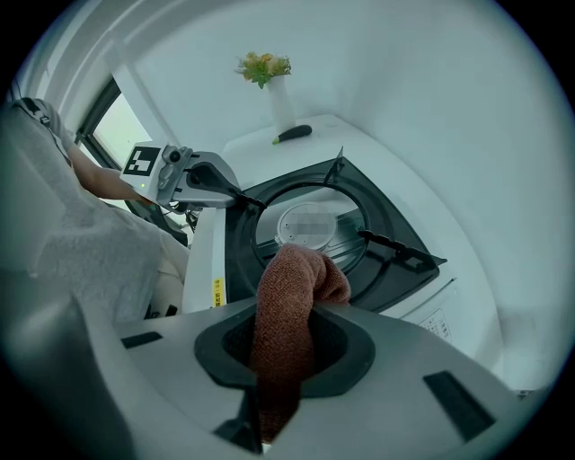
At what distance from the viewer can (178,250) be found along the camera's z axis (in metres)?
0.382

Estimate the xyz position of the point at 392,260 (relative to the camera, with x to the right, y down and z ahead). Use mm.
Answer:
(108, 33, 114)

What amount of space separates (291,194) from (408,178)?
0.316 m

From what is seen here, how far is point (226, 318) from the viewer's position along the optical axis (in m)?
0.064

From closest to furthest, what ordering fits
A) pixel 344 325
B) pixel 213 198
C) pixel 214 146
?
pixel 344 325, pixel 213 198, pixel 214 146

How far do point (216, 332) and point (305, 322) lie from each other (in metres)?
0.051

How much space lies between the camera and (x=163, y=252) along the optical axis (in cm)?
31.7

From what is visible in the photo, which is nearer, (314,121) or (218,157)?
(218,157)

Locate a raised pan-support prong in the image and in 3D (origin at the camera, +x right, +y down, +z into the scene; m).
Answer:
(396, 246), at (0.116, 0.019, 0.118)

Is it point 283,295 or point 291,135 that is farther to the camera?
point 291,135

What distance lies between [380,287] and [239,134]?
2.999ft

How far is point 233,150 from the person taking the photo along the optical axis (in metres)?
0.569

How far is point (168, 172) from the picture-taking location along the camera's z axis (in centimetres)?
16.3

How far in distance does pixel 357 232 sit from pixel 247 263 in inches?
5.10

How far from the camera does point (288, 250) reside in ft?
0.338

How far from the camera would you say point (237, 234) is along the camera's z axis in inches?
7.02

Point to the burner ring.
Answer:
(309, 225)

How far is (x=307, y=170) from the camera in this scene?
0.207 meters

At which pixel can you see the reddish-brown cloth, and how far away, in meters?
(289, 296), 0.078 meters

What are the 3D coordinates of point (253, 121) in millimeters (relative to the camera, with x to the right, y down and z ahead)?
(-176, -601, 637)
